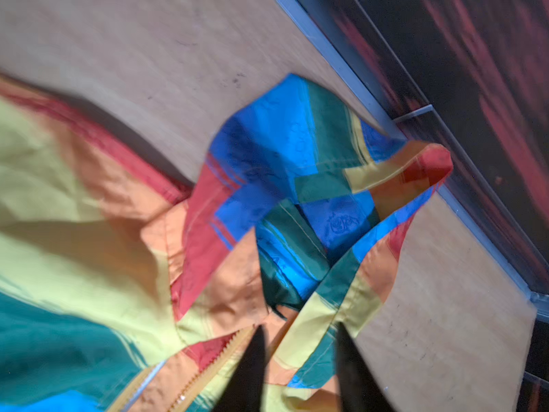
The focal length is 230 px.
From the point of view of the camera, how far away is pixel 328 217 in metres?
0.22

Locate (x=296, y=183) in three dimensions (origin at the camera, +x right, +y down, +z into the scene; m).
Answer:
(0.021, -0.019, 0.208)

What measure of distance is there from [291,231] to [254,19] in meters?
0.19

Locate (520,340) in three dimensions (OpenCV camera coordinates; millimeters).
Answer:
(474, 242, 414)

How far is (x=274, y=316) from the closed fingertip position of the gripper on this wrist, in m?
0.11

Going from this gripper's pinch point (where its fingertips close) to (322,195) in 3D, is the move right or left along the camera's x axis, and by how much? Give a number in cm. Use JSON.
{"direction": "right", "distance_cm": 3.8}

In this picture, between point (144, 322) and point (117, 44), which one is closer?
point (144, 322)

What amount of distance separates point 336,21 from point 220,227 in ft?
0.78

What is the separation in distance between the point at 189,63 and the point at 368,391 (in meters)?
0.23

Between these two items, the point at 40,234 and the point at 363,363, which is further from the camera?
the point at 40,234

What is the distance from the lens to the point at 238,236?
0.14 meters

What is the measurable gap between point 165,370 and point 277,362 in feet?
0.28

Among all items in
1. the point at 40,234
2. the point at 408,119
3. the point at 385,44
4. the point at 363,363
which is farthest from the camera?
the point at 408,119

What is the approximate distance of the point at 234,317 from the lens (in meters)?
0.16

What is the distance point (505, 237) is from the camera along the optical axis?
35.1 centimetres

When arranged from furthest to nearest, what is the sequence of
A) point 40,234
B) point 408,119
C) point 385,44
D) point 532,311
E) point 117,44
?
point 532,311, point 408,119, point 385,44, point 117,44, point 40,234

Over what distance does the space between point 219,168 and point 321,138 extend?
0.10 metres

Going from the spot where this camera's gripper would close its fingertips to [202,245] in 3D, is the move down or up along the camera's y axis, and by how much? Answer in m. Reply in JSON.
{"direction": "up", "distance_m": 0.027}

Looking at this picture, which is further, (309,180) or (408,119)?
(408,119)

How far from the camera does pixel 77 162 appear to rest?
0.15 metres

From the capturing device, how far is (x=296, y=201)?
0.21 meters

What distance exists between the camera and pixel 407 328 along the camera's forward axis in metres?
0.29

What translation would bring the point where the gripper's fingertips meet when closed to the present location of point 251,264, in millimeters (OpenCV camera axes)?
(-23, -11, 74)

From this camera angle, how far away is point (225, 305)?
16.1cm

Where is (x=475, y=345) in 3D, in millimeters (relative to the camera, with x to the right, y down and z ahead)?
(328, 212, 355)

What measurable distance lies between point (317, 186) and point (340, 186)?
0.077 feet

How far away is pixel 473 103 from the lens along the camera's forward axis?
0.744ft
